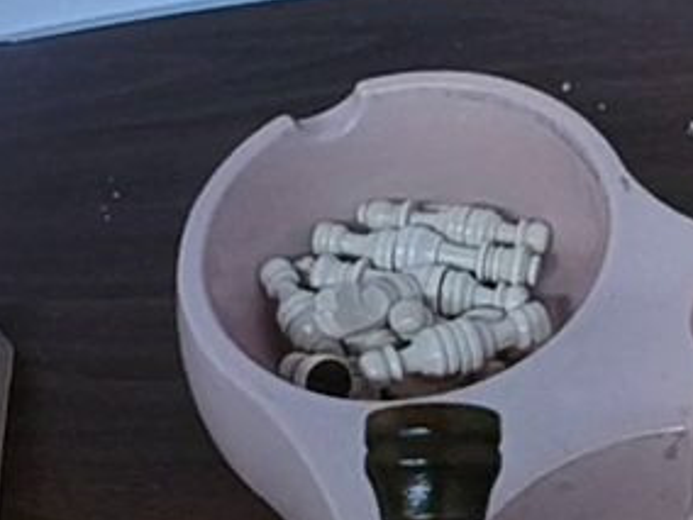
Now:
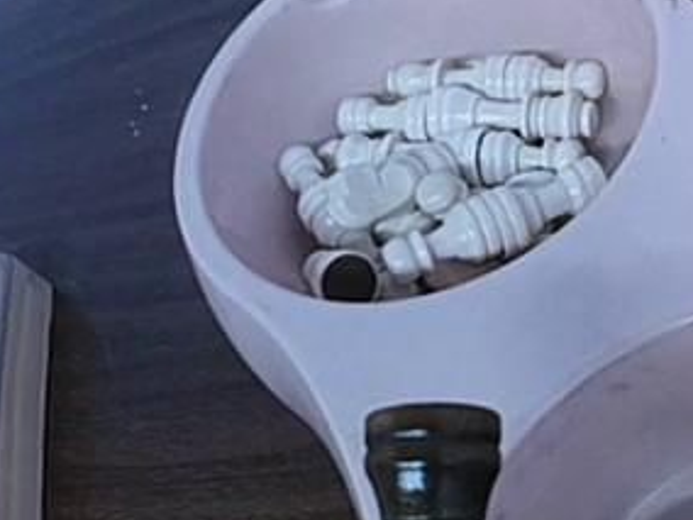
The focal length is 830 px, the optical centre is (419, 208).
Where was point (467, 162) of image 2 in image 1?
[430, 293]
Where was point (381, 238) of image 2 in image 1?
[352, 348]
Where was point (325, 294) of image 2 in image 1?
[309, 389]
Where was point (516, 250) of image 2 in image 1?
[471, 371]
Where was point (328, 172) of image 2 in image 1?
[305, 285]
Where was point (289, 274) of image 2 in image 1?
[275, 369]
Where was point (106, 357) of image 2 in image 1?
[68, 421]
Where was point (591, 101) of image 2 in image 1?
[538, 255]
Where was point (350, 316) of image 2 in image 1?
[345, 409]
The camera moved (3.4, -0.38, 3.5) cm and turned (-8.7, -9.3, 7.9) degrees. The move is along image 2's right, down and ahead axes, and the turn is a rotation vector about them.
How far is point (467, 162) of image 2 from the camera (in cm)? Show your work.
In image 1: (430, 293)
Lens distortion: small
Without the rotation = (430, 293) rotated by (8.7, 9.3, -7.9) degrees = (569, 155)
Shift in x = 569 − 467 = 102 px
Pixels from centre = 569 − 419 = 150 px
Depth = (focal length × move right − pixels from centre × move ahead) / shift = (830 × 3.4 − 150 × 3.5) / 102 = (2822 − 525) / 102 = 2297 / 102 = 22.5 cm
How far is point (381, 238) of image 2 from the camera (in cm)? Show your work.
In image 1: (352, 348)
Lens distortion: small
Without the rotation = (352, 348) rotated by (8.7, 9.3, -7.9) degrees = (498, 219)
Shift in x = 498 − 381 = 117 px
Pixels from centre = 498 − 419 = 79 px
Depth = (focal length × move right − pixels from centre × move ahead) / shift = (830 × 3.4 − 79 × 3.5) / 117 = (2822 − 276.5) / 117 = 2545.5 / 117 = 21.8 cm
